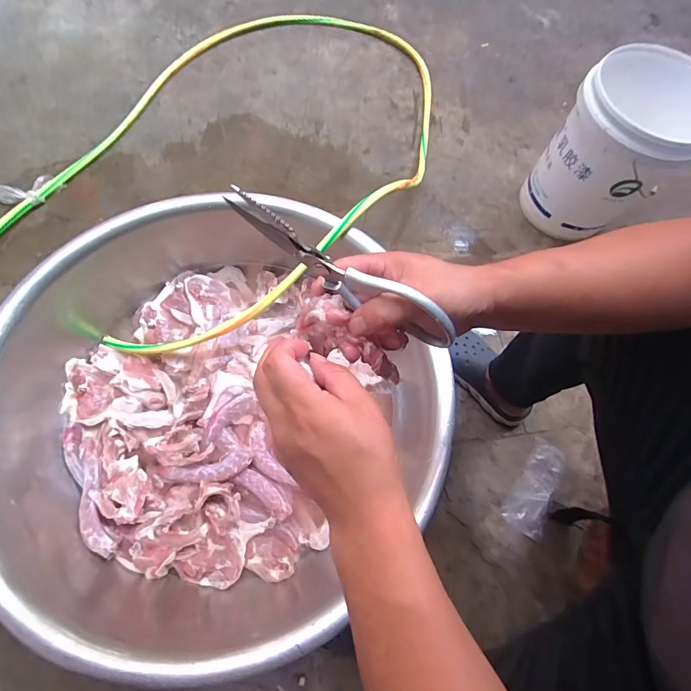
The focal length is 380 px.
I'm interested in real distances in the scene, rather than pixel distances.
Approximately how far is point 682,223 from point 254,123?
1187mm

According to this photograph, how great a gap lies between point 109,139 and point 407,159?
91.2 centimetres

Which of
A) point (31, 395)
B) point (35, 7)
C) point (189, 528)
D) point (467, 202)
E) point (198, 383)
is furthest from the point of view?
point (35, 7)

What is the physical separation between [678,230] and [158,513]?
83.0 centimetres

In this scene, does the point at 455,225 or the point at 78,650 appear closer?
the point at 78,650

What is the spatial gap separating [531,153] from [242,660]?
1449mm

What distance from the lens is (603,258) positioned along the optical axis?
1.014 feet

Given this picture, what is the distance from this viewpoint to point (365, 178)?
42.64 inches

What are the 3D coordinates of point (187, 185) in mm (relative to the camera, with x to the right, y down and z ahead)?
(-455, -461, 1087)

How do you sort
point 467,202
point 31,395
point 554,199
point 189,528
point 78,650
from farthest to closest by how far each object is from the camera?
point 467,202, point 554,199, point 31,395, point 189,528, point 78,650

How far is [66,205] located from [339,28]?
1077mm

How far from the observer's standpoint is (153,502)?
690 millimetres

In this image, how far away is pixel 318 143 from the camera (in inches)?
45.88

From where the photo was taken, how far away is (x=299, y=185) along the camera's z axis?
1066mm

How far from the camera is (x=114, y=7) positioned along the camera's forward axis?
1382 mm

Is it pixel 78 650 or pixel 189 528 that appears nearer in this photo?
pixel 78 650

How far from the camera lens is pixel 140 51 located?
129.9 cm

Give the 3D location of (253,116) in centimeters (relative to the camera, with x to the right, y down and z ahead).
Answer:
(-29.2, -72.2, 118.9)

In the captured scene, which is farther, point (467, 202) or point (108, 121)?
point (108, 121)

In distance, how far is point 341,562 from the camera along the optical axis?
243 mm

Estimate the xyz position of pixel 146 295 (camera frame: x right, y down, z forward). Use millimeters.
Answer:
(-443, -111, 840)

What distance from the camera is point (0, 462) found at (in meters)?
0.700

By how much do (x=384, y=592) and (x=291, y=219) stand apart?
664mm
